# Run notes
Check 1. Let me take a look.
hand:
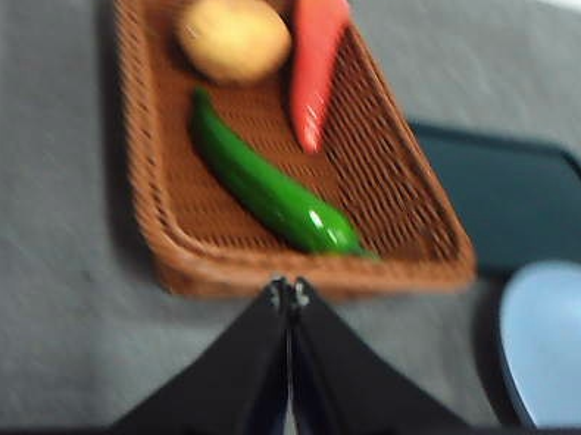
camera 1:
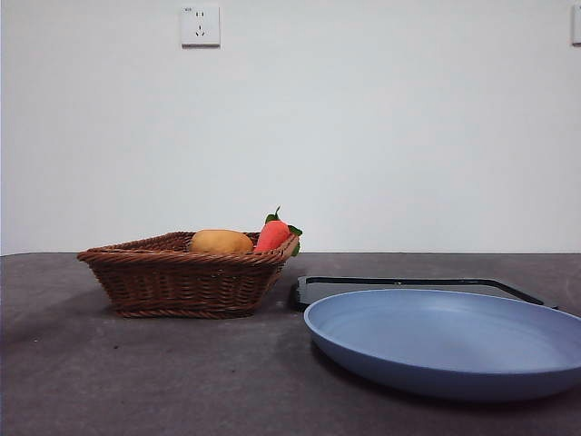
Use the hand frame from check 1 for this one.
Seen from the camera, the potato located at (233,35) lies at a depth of 43.3 centimetres.
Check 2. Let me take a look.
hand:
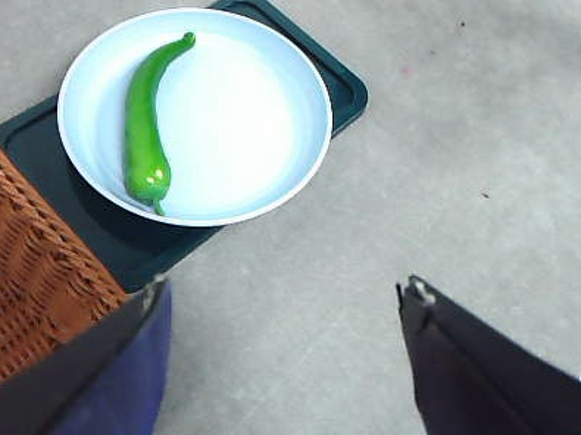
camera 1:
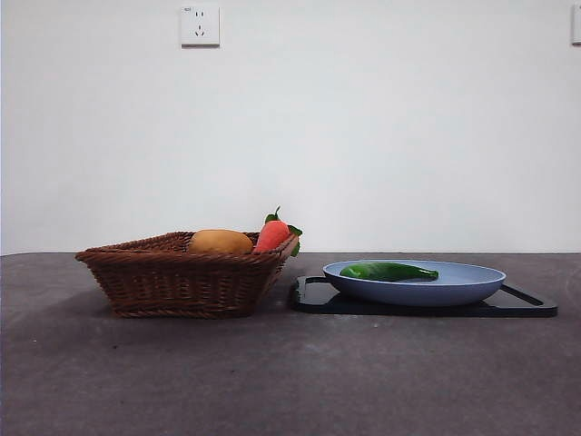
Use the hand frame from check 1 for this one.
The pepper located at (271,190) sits 38.1 centimetres from the camera.
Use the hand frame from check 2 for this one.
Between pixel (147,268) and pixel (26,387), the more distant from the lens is pixel (147,268).
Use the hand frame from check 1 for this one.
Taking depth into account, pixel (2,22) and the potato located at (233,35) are 15.2 centimetres apart.
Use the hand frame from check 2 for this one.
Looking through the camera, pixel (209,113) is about 52.0 centimetres away.
